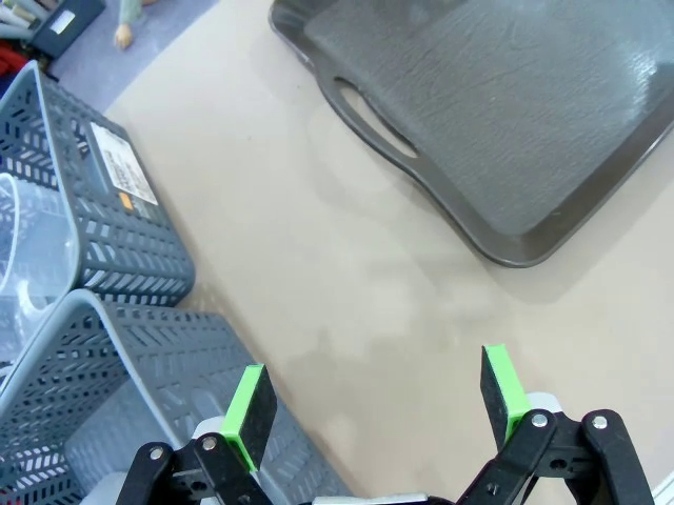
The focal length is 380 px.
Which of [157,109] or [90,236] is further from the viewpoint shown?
[157,109]

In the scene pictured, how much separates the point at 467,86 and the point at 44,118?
295mm

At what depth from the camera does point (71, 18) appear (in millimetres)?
1625

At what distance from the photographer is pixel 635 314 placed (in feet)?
0.679

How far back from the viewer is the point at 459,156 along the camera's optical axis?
0.800 feet

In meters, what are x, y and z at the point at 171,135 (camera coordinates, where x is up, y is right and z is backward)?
(0.111, -0.151, -0.308)

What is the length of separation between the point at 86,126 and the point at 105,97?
71.33 inches

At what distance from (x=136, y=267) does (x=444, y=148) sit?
0.703ft

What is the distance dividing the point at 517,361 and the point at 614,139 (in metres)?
0.174

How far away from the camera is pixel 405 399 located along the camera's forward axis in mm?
240

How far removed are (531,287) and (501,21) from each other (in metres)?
0.208

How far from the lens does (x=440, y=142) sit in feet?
0.813

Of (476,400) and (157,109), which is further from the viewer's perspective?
(157,109)

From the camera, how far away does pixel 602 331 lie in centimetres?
21.3

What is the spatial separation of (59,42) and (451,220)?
108.71 inches

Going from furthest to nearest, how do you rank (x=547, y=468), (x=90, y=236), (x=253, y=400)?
(x=90, y=236) → (x=253, y=400) → (x=547, y=468)

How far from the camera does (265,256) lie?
0.274 metres

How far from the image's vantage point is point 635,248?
21.1 cm

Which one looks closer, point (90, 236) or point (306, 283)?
point (90, 236)

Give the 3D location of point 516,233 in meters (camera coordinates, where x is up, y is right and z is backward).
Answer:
(0.017, 0.115, -0.230)

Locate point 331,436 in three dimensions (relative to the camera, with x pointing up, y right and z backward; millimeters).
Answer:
(-125, -6, -250)

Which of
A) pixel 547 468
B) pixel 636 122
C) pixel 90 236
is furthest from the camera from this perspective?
pixel 636 122

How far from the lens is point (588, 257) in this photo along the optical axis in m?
0.220
